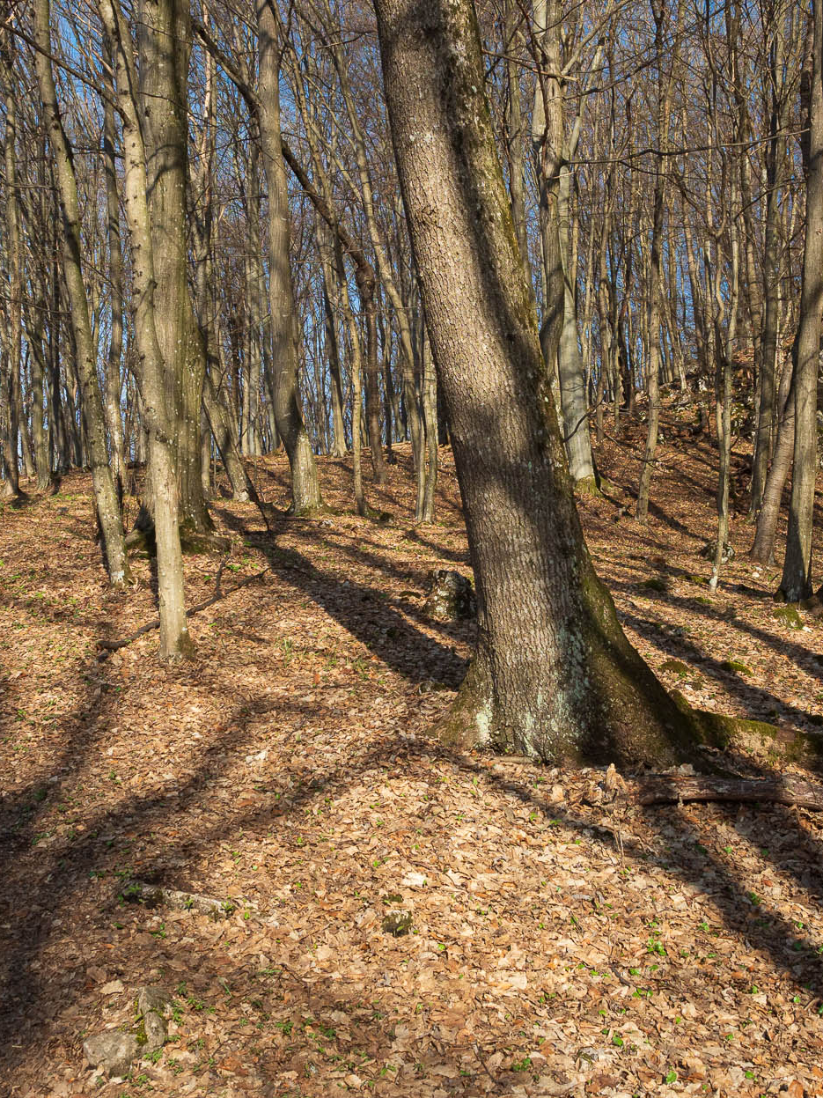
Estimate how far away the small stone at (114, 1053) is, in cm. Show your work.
Opposite edges: (84, 1052), (138, 1053)
Physical size ≈ 20.9 cm
Size in pixels = √((138 − 84)² + (1053 − 1052)²) = 54 px
Focal length ≈ 900 px
Depth = focal length × physical size ÷ size in pixels = 900 × 20.9 ÷ 54 = 348.3 cm
